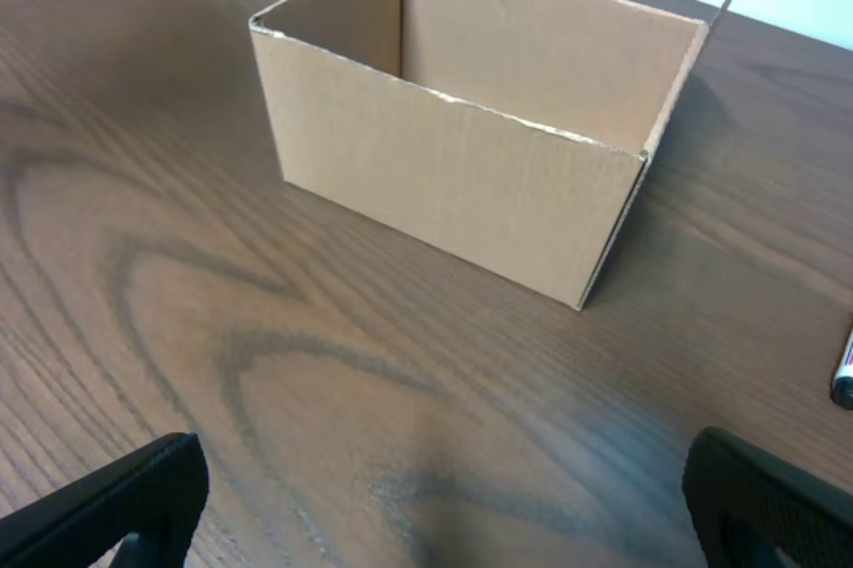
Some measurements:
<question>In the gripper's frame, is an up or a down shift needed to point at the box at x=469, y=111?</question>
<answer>up</answer>
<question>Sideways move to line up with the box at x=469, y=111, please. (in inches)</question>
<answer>0.5 to the right</answer>
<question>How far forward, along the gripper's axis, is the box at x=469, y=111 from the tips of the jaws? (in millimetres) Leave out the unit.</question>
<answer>158</answer>
